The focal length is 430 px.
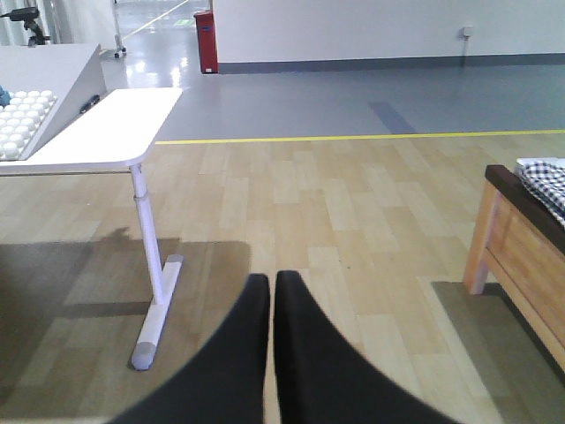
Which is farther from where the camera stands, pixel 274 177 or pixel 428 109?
pixel 428 109

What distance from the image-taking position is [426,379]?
1.195 meters

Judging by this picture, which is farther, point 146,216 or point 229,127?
point 229,127

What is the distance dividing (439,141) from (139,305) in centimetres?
201.5

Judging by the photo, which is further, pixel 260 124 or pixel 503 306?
pixel 260 124

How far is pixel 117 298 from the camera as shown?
150.6 cm

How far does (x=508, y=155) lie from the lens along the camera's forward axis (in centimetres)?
253.2

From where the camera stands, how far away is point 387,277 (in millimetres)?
1564

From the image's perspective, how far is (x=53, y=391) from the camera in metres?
1.184

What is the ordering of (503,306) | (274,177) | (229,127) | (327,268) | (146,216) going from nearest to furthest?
(146,216), (503,306), (327,268), (274,177), (229,127)

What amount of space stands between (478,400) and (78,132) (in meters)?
1.209

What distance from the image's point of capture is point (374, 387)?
67mm

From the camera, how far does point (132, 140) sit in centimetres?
101.4

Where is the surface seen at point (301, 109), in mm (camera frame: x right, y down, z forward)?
(213, -630, 3282)

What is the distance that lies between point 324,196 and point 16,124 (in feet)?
4.617

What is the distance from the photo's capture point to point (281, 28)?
4.217 m

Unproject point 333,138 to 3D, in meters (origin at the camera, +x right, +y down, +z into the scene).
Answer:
(0.378, -0.350, 2.752)

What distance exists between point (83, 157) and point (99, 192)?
135.3 centimetres

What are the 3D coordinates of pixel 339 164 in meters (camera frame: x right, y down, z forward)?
(0.370, -0.162, 2.438)

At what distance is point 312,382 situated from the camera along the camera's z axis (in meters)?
0.069

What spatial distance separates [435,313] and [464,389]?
27.8cm

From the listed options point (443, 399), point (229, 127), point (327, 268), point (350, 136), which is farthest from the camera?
point (229, 127)

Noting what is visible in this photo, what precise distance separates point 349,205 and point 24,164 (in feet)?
4.656
